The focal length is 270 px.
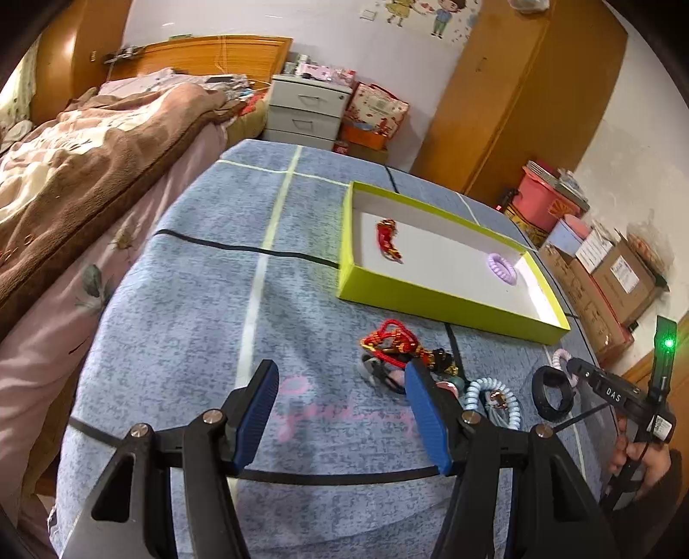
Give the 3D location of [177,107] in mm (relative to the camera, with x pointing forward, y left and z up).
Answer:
(515, 478, 555)

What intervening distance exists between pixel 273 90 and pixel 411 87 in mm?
935

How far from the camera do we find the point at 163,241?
175 mm

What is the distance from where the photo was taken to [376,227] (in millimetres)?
277

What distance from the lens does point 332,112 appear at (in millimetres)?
1084

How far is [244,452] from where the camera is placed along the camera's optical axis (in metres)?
0.065

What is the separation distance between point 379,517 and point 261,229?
231 mm

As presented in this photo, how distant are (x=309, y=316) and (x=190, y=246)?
0.111 meters

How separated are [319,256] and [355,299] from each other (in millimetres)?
52

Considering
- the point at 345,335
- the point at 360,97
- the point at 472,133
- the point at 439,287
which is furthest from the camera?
the point at 360,97

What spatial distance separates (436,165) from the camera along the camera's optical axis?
135.3 cm

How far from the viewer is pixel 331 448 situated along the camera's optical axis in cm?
12.5

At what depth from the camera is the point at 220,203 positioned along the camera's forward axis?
9.16 inches

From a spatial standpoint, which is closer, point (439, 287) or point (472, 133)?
point (439, 287)

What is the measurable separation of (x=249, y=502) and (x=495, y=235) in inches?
15.02

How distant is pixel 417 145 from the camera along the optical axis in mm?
1605

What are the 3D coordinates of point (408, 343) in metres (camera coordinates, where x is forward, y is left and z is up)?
(0.164, -0.044, -0.031)

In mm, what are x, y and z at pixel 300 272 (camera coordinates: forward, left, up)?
(201, 30, 18)

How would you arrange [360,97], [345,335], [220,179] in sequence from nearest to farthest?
[345,335] → [220,179] → [360,97]

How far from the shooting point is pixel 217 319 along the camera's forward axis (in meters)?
0.154

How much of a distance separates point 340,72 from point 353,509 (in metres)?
1.759

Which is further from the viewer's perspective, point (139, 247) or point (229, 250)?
point (139, 247)

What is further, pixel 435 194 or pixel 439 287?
pixel 435 194
